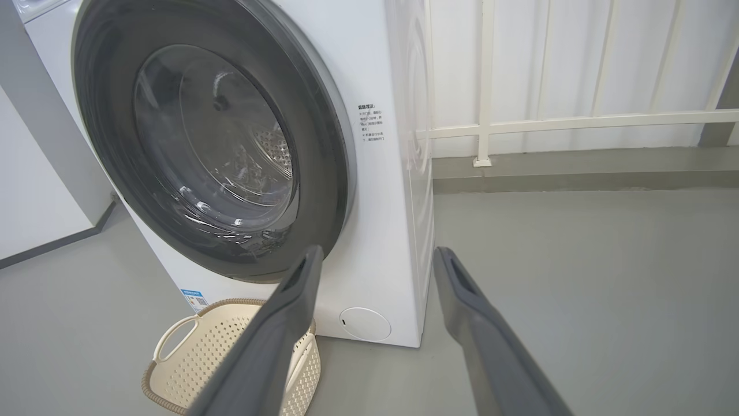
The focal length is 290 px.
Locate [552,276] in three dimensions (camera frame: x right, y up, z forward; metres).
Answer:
(0.453, -0.168, 0.692)

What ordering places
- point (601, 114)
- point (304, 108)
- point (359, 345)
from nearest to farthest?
point (304, 108)
point (359, 345)
point (601, 114)

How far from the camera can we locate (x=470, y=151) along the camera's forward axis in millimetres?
1175

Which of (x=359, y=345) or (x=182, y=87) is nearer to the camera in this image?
(x=182, y=87)

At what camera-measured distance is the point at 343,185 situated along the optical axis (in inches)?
14.39

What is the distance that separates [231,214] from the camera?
1.765 feet

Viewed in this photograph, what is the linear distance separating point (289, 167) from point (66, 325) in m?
0.984

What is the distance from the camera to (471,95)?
42.00 inches

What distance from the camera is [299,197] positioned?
0.412 m

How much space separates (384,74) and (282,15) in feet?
0.427

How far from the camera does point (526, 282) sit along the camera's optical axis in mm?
693

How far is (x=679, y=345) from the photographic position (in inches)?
19.12

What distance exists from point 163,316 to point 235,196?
53.4 centimetres

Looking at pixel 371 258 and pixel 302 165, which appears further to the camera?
pixel 371 258

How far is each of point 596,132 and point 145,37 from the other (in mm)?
1401

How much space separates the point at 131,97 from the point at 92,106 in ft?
0.207

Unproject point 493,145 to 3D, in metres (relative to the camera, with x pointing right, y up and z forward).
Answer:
(0.530, 0.267, 1.207)

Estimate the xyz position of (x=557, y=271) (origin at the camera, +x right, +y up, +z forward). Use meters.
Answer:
(0.472, -0.159, 0.704)

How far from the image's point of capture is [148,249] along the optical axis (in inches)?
44.03

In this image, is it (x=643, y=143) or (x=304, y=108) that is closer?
(x=304, y=108)

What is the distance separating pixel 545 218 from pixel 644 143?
595 millimetres

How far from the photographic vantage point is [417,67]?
1.635 feet

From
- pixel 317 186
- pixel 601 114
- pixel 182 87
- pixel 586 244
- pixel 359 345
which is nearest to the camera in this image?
pixel 317 186
